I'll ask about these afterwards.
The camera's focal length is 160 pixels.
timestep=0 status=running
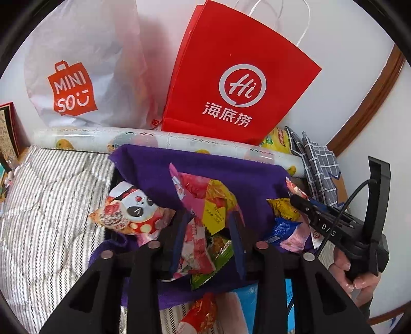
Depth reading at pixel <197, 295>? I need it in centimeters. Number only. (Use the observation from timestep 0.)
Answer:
12.9
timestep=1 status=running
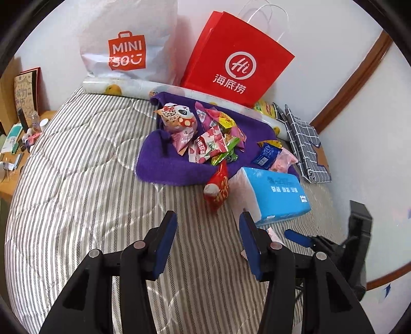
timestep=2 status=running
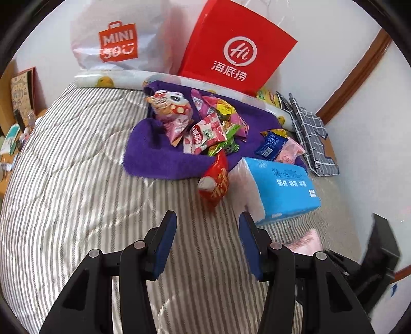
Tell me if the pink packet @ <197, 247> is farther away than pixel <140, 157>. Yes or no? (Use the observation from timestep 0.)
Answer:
no
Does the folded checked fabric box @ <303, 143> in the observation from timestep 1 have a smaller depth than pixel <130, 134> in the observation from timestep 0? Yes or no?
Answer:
no
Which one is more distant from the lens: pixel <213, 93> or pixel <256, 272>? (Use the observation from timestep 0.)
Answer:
pixel <213, 93>
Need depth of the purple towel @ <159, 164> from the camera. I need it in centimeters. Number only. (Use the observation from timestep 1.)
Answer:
20.7
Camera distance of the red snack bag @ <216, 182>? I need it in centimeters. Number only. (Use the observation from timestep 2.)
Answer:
18.3
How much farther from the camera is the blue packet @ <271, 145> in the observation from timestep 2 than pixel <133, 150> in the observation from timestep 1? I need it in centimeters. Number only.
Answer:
5.6
